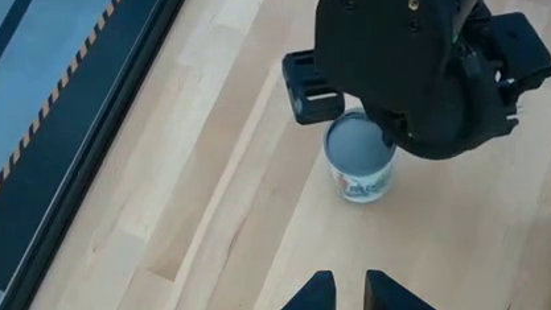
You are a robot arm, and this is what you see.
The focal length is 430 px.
With respect to the gripper tips, the lateral displacement of the small grey-topped can near <360, 155> is 3.5 cm to the right.
